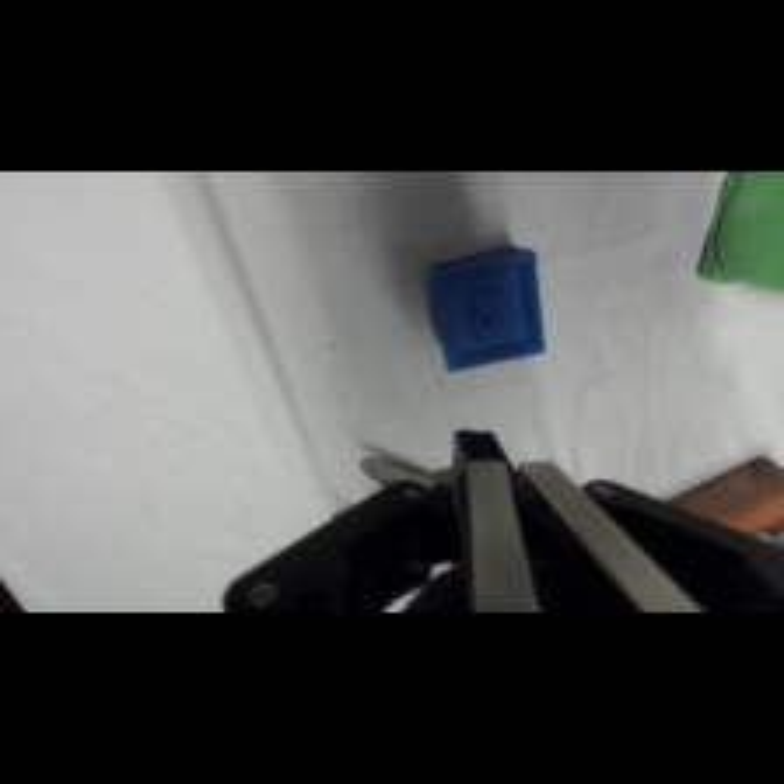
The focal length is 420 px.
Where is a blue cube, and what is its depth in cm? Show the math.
Pixel: (488, 309)
Edges: (431, 319), (537, 297)
Apparent size = √((537 - 431)² + (319 - 297)²) = 108 px
Physical size ≈ 5.8 cm
Depth = focal length × physical size / apparent size = 420 × 5.8 / 108 = 22.6 cm
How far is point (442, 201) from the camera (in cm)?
25.5
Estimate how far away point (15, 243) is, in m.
0.272
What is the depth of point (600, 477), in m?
0.317
